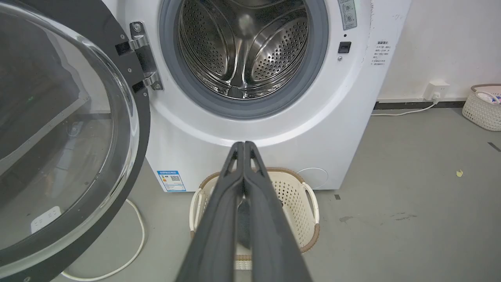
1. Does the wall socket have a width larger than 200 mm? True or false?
false
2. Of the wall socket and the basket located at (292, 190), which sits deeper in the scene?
wall socket
